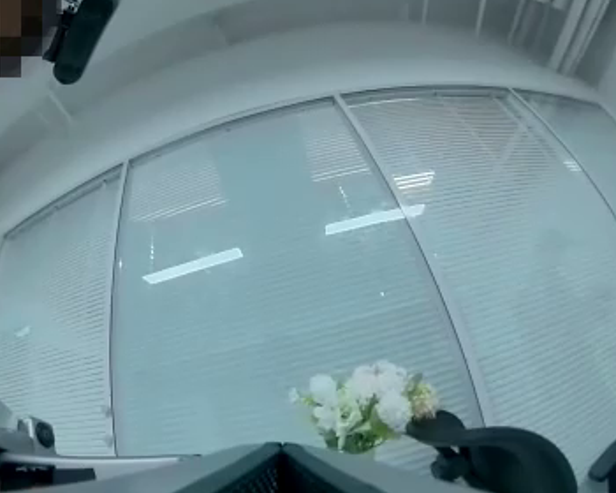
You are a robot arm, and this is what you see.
Give an estimate of the distance between point (154,187) and point (66,250). (in centimeters)
Answer:
52.5 cm.
Depth comparison between point (154,187) and point (94,319): which is farther?
Answer:
Point (154,187).
Please report the distance between the lens and point (67,344). (in centimeters)
Answer:
71.7 cm.
From where the camera sits, does point (66,250) lie nearer than point (467,284)?
Answer:
No.
Tell me the distance between the camera and point (117,148). (in centimeters)
Answer:
129.1 cm.
Report the depth value at point (192,104). (in centimeters)
Answer:
138.9 cm.
